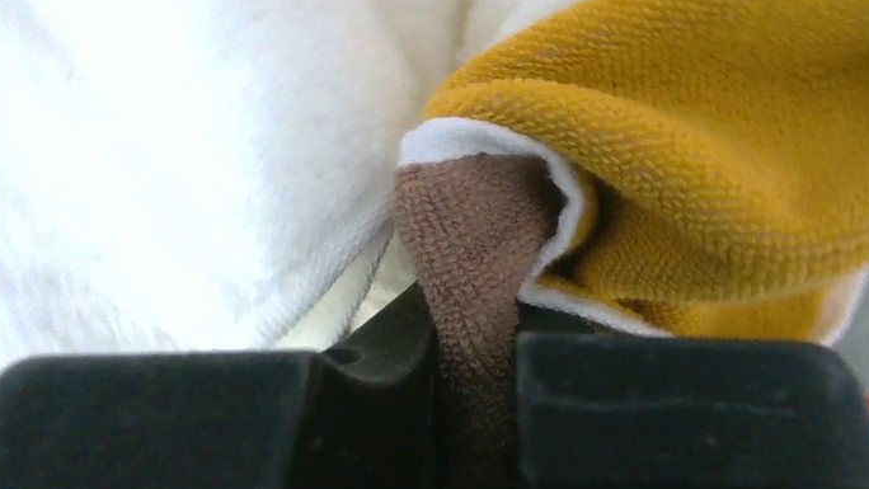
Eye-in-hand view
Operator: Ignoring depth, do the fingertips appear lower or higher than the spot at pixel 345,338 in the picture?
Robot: higher
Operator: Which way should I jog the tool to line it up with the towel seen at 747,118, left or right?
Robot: right
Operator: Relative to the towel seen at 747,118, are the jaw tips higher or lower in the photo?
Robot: lower
